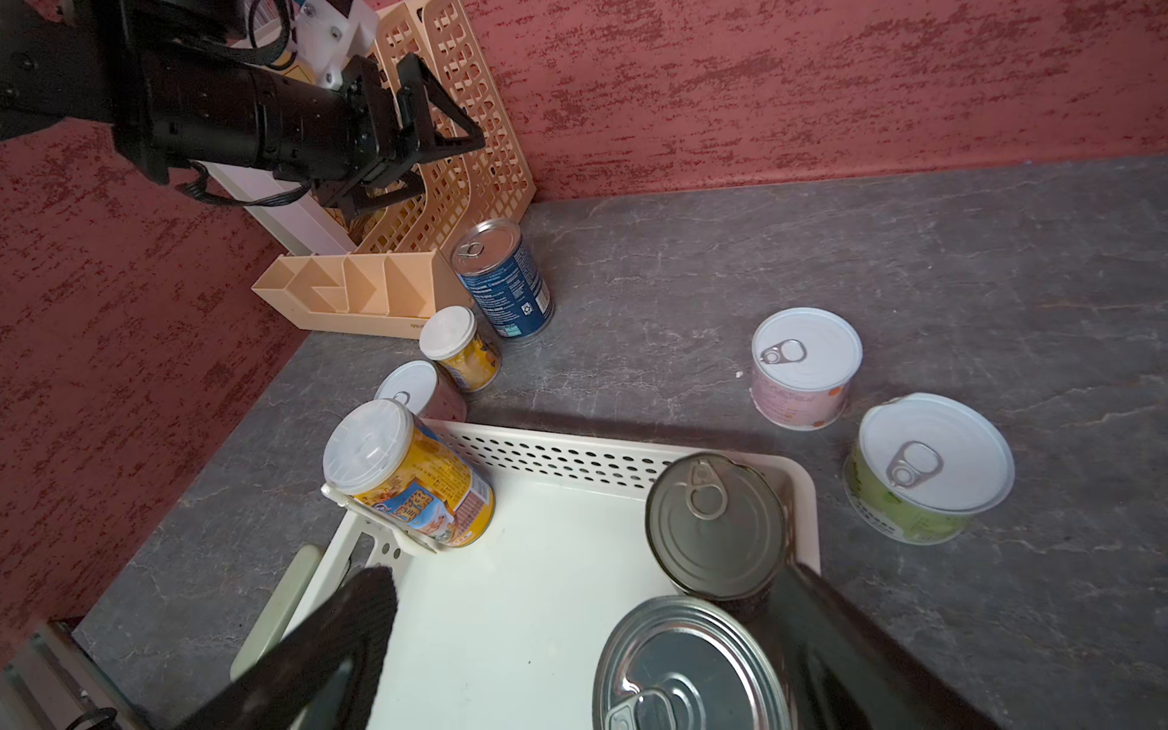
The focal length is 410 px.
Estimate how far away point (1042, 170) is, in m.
0.415
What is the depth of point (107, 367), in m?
0.512
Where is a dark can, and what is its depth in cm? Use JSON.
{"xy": [493, 262], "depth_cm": 43.1}
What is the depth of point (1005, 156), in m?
0.455
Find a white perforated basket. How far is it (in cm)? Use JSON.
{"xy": [513, 606], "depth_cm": 33.3}
